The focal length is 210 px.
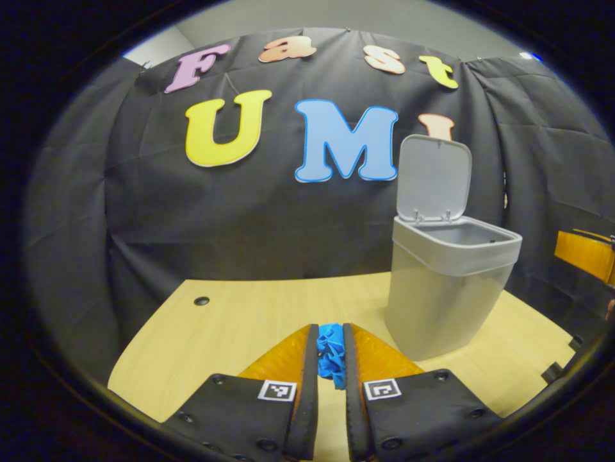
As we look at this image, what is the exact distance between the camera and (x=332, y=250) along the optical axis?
612 millimetres

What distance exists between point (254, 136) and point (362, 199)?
369 mm

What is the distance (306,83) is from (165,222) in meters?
0.64

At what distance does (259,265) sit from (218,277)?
0.16m

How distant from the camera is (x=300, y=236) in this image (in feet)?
1.94

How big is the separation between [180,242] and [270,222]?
31.2 cm

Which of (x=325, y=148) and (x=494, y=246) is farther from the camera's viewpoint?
(x=325, y=148)

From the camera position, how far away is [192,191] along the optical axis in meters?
0.53

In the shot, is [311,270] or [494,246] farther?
[311,270]

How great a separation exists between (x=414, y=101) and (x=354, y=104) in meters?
0.21

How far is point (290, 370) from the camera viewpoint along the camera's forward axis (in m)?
0.07

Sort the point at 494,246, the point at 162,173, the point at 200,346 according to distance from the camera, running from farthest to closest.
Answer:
1. the point at 162,173
2. the point at 200,346
3. the point at 494,246

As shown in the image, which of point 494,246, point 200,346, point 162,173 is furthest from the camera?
point 162,173

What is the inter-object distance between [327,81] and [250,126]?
272 mm

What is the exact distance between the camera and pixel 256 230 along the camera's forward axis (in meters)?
0.58

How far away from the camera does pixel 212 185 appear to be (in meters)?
0.53

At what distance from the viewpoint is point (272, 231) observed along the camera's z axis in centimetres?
58.0

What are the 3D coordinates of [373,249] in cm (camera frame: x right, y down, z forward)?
(21.0, 6.8, 62.5)

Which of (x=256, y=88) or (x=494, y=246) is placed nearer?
(x=494, y=246)

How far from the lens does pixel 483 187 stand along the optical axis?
464 mm

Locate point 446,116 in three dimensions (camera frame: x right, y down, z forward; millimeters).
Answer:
(448, -442, 465)

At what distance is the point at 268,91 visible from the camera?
1.490ft

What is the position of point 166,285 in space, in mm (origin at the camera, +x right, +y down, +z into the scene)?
(-540, 227, 618)
